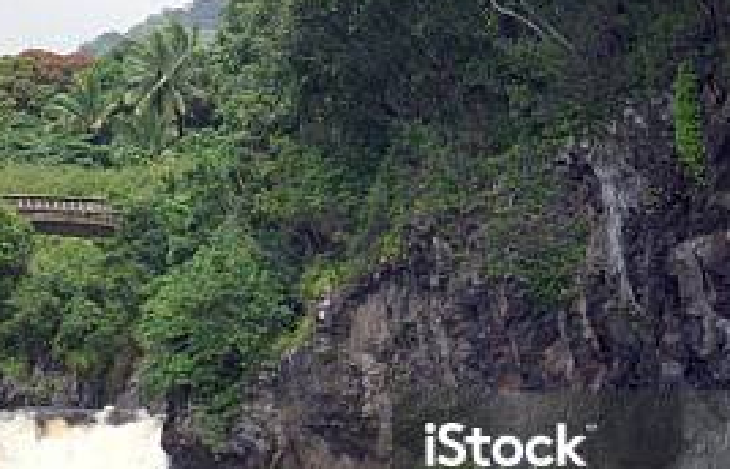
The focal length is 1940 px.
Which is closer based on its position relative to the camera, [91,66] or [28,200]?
[28,200]

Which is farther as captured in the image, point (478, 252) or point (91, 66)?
point (91, 66)

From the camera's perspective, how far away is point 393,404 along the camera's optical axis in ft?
115

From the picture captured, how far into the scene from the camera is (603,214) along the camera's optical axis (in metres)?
32.8

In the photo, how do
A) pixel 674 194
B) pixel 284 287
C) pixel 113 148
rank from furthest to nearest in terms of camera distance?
1. pixel 113 148
2. pixel 284 287
3. pixel 674 194

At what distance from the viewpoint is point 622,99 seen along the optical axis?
107 ft

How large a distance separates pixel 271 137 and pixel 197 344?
489 centimetres

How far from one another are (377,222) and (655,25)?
6.85m

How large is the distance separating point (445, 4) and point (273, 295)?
680cm

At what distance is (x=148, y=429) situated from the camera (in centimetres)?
3787

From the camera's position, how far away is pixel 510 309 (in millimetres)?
34206

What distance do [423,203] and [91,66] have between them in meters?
30.6

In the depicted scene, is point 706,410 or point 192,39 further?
point 192,39

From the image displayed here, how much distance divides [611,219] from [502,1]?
4.60m

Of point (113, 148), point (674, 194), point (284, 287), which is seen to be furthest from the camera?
point (113, 148)

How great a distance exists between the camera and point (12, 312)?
138 feet

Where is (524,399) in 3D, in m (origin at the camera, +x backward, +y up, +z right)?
(-34.15, -2.89, 2.78)

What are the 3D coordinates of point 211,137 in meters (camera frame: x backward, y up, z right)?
(-45.79, 2.29, -3.64)

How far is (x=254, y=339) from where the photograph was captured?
121 feet

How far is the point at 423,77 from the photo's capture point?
35.8 m

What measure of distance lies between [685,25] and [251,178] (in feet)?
35.3

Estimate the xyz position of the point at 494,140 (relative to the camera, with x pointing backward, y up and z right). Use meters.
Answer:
(-35.22, 1.69, 2.32)

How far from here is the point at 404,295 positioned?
35411 mm
